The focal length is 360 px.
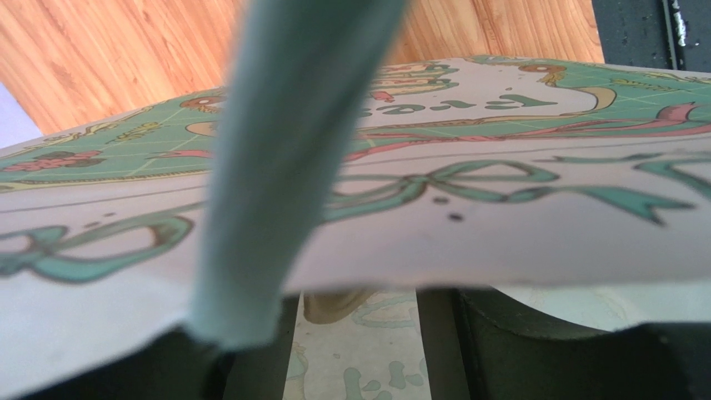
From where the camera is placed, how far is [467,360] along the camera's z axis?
0.259ft

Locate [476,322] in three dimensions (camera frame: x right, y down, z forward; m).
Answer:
(0.024, 0.024, 0.074)

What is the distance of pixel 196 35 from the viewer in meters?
0.363

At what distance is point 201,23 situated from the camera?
35.3cm

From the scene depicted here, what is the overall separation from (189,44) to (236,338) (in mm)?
386

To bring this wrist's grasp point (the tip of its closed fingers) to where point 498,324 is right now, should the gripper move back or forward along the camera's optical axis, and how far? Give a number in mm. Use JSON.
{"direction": "back", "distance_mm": 81}

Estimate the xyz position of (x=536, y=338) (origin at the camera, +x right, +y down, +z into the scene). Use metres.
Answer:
(0.024, 0.019, 0.049)

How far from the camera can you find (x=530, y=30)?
0.839 ft

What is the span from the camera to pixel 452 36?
276mm

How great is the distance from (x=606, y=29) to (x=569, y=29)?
2.3 centimetres

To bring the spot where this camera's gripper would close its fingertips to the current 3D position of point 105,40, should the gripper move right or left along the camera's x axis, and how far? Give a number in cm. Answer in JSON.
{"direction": "left", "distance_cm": 29.3}

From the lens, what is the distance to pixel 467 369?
0.259 feet

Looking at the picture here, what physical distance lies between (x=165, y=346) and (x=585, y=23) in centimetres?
30.0

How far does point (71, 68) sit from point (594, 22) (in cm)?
57.3

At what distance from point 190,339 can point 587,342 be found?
2.13 inches

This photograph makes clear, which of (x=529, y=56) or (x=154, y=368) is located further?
(x=529, y=56)

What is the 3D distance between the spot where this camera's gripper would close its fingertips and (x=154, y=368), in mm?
104

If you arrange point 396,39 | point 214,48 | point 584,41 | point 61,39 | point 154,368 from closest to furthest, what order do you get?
point 154,368
point 584,41
point 396,39
point 214,48
point 61,39

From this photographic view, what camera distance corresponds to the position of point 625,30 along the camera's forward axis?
0.238 m

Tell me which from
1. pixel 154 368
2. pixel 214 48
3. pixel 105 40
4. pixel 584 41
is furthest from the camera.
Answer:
pixel 105 40

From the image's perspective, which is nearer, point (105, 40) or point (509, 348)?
point (509, 348)

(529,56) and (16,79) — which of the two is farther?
(16,79)

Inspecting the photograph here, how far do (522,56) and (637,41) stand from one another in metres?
0.071

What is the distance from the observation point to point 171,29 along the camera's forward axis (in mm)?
370

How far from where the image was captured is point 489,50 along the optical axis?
0.272 metres

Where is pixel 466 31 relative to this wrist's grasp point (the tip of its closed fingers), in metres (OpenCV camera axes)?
(0.081, -0.149, 0.122)

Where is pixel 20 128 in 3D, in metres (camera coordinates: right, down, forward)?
(-0.508, -0.112, 0.534)
